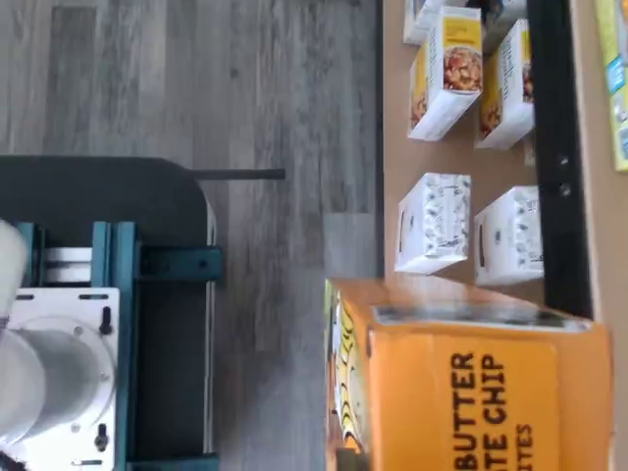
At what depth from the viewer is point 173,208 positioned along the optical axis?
737 mm

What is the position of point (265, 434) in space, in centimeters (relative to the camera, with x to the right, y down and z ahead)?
(-9.8, 32.2, 101.8)

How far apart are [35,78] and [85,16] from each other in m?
0.154

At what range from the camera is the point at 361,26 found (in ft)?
3.829

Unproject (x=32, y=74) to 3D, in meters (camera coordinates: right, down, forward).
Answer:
(-0.532, -0.316, 1.095)

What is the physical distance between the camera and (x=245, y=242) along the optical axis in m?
1.074

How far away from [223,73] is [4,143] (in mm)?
412

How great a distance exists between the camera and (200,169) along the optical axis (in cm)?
109.1

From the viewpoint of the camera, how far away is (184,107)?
1.111 m

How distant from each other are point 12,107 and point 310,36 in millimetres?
566

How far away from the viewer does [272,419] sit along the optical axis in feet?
3.357

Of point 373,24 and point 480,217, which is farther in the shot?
point 373,24

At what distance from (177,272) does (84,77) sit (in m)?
0.601

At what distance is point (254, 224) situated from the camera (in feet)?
3.547

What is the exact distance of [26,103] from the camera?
3.552ft

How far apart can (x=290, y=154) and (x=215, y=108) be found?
0.546 ft

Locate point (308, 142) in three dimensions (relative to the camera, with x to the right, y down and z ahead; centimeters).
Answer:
(-2.6, -19.6, 111.8)

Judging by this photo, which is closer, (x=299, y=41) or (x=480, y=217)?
(x=480, y=217)

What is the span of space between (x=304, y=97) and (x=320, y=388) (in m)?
0.542

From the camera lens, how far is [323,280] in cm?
107.6
